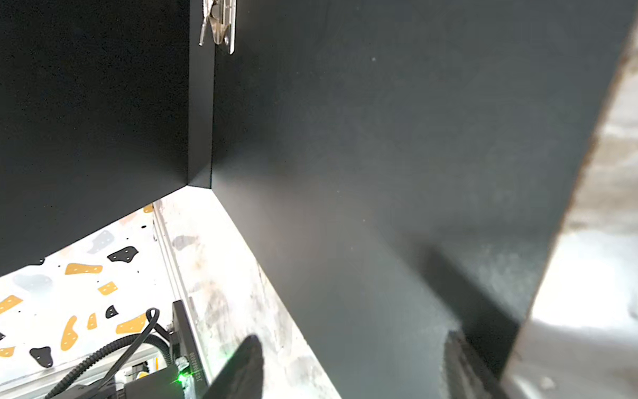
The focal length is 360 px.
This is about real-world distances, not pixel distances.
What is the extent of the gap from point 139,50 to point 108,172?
72mm

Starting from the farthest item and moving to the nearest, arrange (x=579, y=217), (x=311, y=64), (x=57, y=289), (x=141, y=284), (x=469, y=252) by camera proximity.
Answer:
(x=141, y=284) > (x=57, y=289) > (x=311, y=64) > (x=469, y=252) > (x=579, y=217)

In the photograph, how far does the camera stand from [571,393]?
74 millimetres

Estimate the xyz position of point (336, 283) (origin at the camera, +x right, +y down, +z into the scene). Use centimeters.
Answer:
(0.8, 3.0, 14.7)

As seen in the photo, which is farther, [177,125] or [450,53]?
[177,125]

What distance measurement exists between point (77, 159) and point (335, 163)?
16.2cm

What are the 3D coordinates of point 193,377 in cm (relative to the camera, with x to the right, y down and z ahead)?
(-12.5, 16.6, 40.4)

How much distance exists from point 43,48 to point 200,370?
0.323m

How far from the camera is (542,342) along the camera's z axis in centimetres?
7.8

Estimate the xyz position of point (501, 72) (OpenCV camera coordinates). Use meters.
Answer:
(0.039, -0.026, 0.070)

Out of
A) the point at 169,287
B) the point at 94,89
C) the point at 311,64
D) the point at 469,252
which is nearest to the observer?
the point at 469,252

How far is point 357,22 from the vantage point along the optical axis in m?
0.106

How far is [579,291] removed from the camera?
69 millimetres

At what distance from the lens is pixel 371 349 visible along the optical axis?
0.135 m

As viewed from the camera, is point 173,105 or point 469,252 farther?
point 173,105

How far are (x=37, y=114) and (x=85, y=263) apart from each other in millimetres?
531

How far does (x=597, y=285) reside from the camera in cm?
6.6

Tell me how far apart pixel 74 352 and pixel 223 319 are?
0.546 meters

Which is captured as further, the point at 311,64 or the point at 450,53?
the point at 311,64

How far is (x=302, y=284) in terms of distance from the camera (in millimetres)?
177

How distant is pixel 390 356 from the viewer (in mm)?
126

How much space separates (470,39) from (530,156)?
1.09 inches

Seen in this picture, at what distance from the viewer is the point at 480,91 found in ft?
0.247
